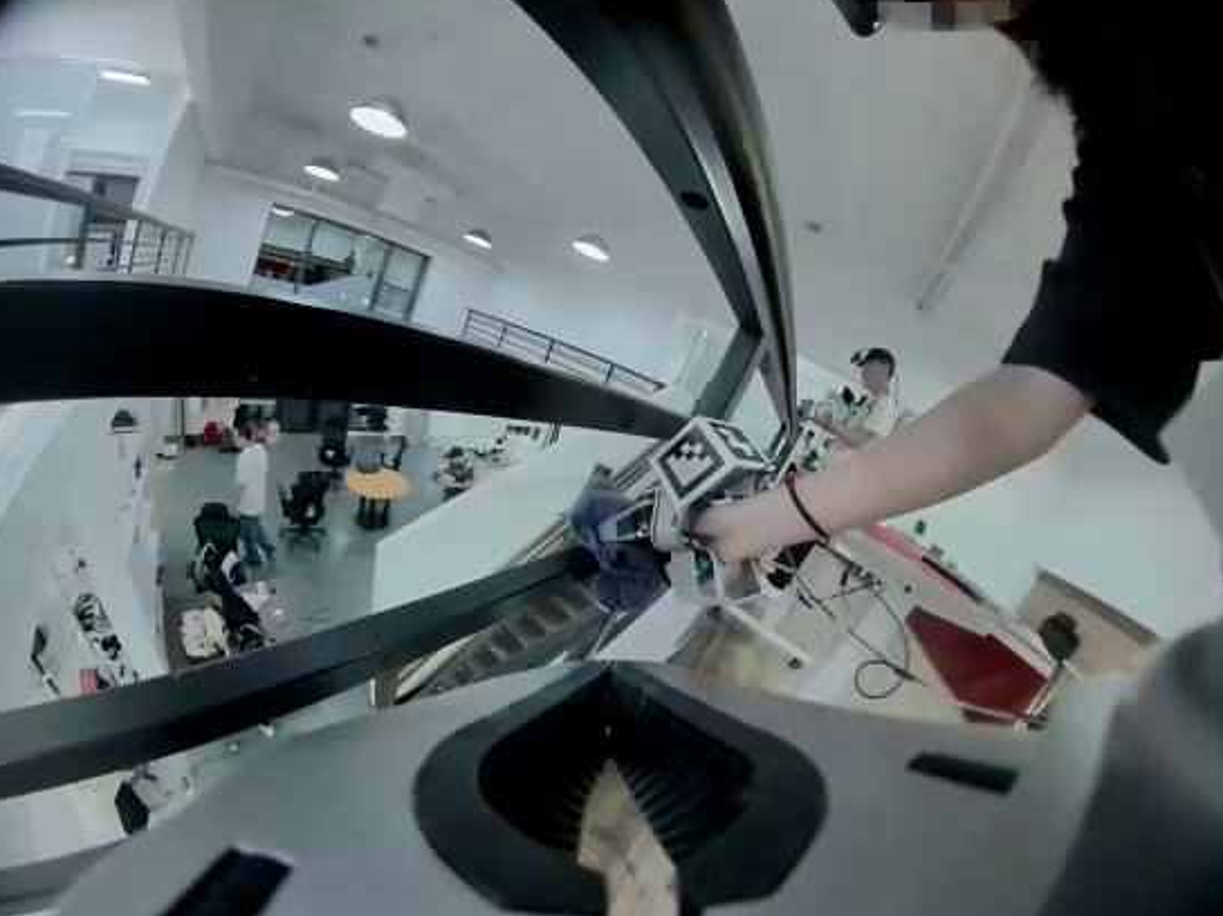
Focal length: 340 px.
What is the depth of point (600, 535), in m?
0.389
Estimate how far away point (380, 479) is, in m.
4.963
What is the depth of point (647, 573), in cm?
35.6
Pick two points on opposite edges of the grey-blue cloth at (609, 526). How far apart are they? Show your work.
Actual size ≈ 15.9 cm
Opposite edges: (590, 479), (641, 604)
Size in the image = sqrt((641 - 590)^2 + (604 - 479)^2) = 135 px
